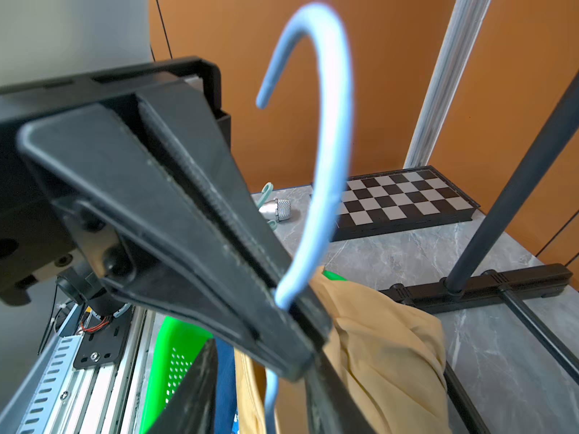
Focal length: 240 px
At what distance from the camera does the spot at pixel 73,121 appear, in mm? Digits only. 50
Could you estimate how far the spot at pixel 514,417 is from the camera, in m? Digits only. 0.333
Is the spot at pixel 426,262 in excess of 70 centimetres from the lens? no
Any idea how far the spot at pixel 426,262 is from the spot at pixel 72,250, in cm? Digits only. 53.6
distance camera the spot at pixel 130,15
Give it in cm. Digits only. 7.3
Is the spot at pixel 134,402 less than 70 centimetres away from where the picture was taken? yes
